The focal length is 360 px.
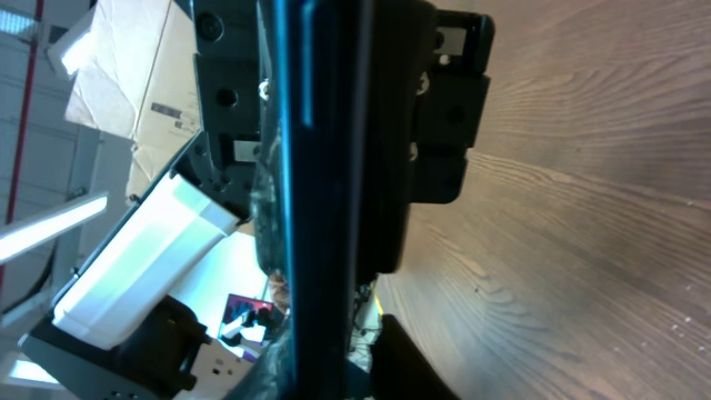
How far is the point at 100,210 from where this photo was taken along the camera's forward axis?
102.59 inches

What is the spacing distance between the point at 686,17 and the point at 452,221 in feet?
1.30

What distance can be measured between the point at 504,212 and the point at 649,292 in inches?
8.82

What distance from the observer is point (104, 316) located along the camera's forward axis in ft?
0.87

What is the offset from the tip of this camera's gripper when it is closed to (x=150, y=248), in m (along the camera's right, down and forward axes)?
(-0.138, 0.000, 0.151)

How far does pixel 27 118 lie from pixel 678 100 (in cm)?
338.2

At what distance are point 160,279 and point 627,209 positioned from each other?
39.6cm

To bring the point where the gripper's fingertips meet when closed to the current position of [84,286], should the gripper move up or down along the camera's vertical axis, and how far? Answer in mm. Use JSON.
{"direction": "down", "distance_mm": 29}

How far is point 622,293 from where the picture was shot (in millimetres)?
306

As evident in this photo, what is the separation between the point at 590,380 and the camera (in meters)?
0.31

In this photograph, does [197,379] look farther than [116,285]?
Yes

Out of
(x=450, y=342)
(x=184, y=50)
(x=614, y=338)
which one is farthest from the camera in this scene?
(x=184, y=50)

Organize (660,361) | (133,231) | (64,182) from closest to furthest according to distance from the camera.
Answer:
1. (133,231)
2. (660,361)
3. (64,182)

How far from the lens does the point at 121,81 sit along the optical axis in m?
0.78

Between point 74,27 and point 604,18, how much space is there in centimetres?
286.7

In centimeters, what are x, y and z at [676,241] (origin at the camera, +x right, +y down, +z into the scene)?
(25.2, 3.4, 27.8)

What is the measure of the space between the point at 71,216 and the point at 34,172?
54.9 cm

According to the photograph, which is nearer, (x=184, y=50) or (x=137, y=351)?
(x=137, y=351)

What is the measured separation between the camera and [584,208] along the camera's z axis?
371 millimetres

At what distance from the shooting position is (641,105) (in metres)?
0.34

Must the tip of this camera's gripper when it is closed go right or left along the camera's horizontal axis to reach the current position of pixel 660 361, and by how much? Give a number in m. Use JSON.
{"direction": "right", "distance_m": 0.228}

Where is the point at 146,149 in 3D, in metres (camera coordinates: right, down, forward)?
(-0.466, -0.110, 0.811)

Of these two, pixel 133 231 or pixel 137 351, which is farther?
pixel 137 351

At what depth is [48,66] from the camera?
2.43m

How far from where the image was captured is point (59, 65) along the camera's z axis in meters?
2.30

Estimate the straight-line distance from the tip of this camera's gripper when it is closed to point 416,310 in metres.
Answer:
0.62

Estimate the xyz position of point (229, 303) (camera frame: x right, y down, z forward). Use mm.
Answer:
(-886, 763, 2593)
